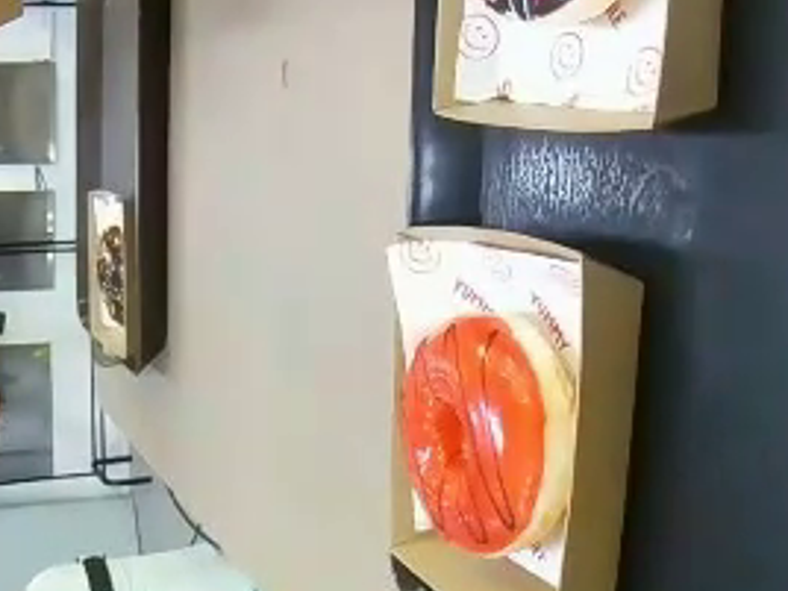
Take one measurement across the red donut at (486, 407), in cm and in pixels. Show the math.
Actual size ≈ 8.8 cm
Opposite edges: (486, 316), (486, 554)
Size in pixels = 554 − 316 = 238 px
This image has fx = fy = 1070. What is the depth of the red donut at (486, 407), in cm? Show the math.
Depth = focal length × actual size ÷ size in pixels = 1070 × 8.8 ÷ 238 = 39.6 cm
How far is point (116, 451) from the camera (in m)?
4.566
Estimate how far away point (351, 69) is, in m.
0.550
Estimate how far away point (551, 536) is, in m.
0.364
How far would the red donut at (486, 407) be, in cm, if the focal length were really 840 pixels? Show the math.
Depth = focal length × actual size ÷ size in pixels = 840 × 8.8 ÷ 238 = 31.1 cm
